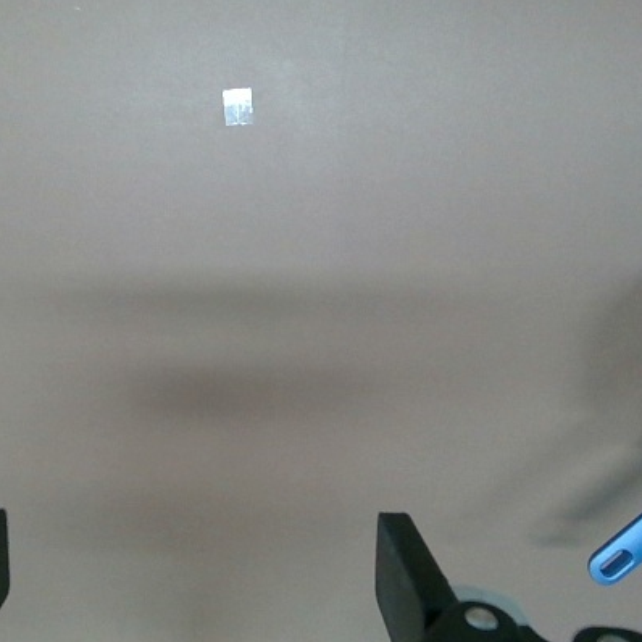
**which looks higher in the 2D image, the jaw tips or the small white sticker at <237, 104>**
The small white sticker at <237, 104>.

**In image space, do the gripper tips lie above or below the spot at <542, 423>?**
Below.

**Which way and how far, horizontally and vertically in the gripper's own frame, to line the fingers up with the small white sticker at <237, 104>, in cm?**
Right: 1.3 cm and up: 18.7 cm.

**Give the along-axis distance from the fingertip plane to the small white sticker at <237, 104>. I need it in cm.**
Around 39.3 cm.

